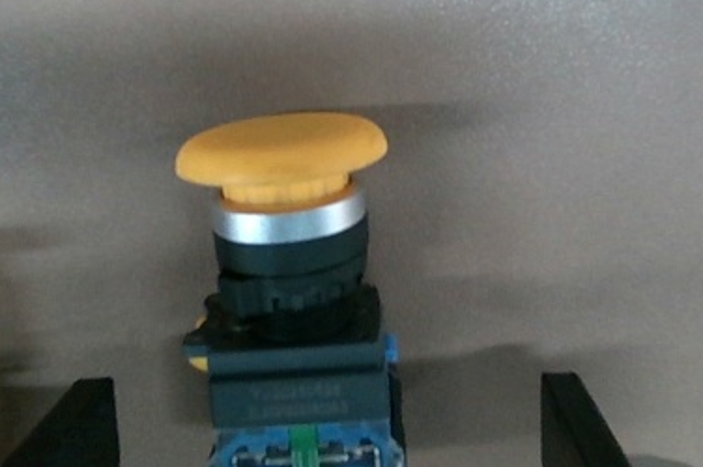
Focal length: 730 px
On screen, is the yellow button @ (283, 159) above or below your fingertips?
above

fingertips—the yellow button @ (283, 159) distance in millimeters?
roughly 61 mm

